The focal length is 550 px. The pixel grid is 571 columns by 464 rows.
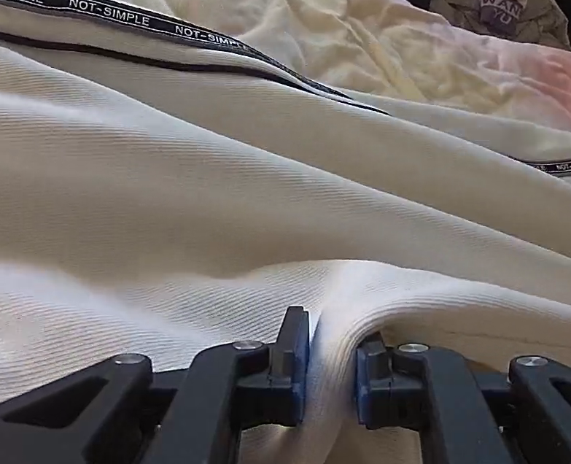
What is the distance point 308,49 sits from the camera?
0.40m

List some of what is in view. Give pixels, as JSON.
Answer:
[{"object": "cream knitted garment", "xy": [49, 182]}]

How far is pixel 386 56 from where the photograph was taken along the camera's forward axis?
1.454ft

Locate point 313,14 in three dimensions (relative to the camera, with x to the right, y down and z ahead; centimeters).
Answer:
(2.1, -18.0, 42.7)

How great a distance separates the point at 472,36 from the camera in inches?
21.33

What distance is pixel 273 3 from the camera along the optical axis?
0.41m

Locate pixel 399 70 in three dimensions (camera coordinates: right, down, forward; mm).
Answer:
(96, -137, 442)

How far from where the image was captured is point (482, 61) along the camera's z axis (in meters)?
0.52

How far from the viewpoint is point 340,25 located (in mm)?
435

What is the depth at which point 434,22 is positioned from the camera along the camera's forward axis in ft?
1.73

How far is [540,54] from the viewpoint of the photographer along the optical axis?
21.97 inches
